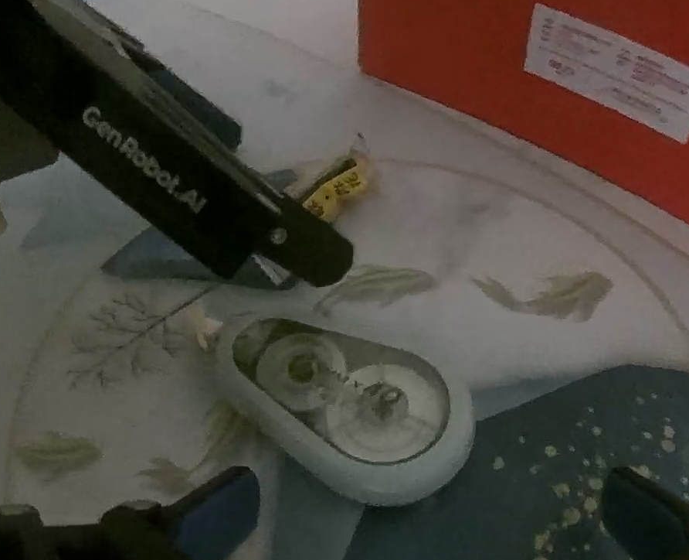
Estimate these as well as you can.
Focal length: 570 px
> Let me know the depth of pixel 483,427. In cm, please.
16.6 cm
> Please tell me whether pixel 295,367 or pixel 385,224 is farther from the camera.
Pixel 385,224
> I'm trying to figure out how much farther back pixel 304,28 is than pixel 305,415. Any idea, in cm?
20.4 cm
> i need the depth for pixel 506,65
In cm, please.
24.2 cm
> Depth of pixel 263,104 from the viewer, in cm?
29.3 cm
